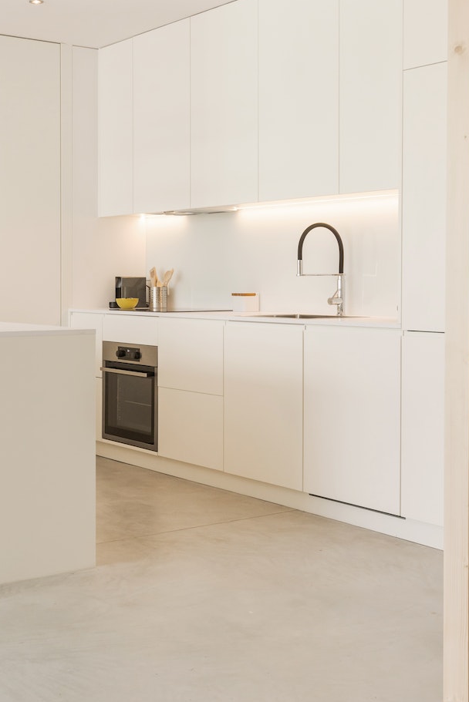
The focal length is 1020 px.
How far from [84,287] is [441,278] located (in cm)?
317

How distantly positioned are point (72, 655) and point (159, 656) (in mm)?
262

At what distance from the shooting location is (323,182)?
5.02 m

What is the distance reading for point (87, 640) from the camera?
128 inches

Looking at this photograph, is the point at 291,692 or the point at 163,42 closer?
the point at 291,692

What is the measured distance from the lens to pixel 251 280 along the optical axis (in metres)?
6.07

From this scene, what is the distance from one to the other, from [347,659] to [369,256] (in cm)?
256

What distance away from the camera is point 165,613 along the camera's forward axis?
3520mm

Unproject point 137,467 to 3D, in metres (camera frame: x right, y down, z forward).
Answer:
(-0.60, 0.71, 6.27)

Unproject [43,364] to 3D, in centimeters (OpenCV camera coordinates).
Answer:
(-75, 5, 394)

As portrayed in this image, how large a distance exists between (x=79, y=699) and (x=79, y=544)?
1292 mm

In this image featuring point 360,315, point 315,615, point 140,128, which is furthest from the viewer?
point 140,128

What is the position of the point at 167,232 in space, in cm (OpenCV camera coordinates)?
(-45, -80, 673)

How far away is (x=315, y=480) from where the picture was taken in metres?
4.92

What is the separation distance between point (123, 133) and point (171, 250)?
0.83 m

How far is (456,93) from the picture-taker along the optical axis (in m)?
2.71

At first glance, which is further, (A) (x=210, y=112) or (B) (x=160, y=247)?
(B) (x=160, y=247)

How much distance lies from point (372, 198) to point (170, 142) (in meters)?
1.51

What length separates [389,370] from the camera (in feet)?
14.6

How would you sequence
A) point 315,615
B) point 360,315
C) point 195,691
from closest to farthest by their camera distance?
point 195,691 < point 315,615 < point 360,315

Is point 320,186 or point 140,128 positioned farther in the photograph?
point 140,128

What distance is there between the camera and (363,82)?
4751 mm

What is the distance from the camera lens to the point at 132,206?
21.3 ft
